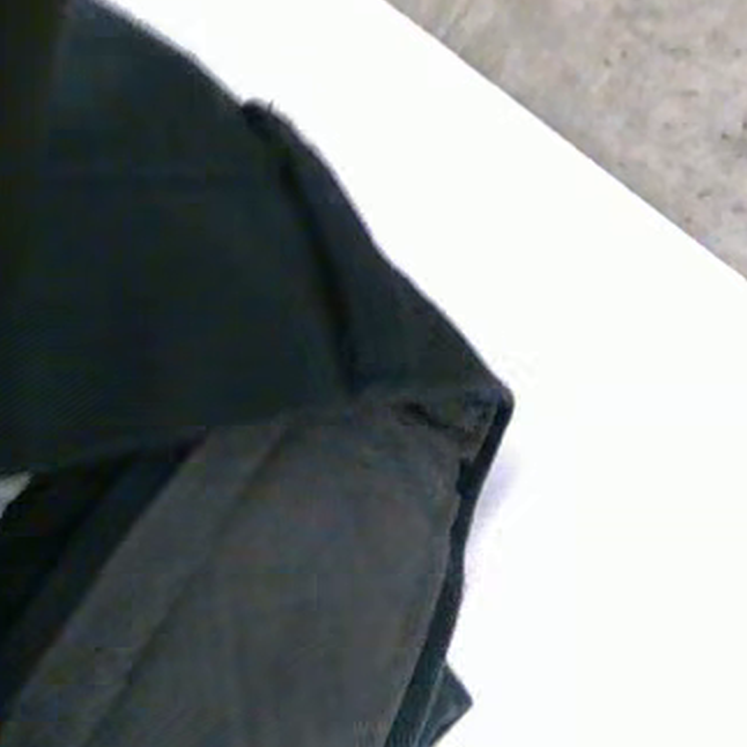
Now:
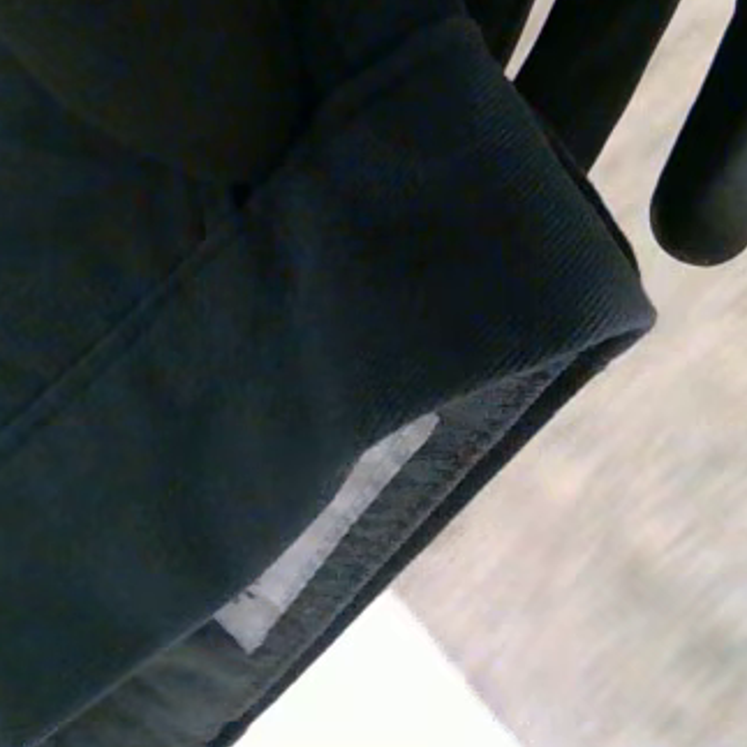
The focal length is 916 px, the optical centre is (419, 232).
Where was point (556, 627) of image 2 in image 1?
out of view
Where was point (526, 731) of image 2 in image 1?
out of view
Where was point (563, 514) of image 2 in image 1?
out of view
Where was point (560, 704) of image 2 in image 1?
out of view
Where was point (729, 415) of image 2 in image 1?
out of view
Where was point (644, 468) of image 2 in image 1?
out of view
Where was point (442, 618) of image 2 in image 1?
out of view
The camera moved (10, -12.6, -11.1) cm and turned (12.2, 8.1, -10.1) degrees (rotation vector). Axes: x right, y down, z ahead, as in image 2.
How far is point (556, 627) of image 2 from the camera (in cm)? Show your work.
In image 1: out of view, so can't triangulate
Estimated depth ~ 65.3 cm
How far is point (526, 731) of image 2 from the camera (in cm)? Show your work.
In image 1: out of view, so can't triangulate
Estimated depth ~ 65.4 cm
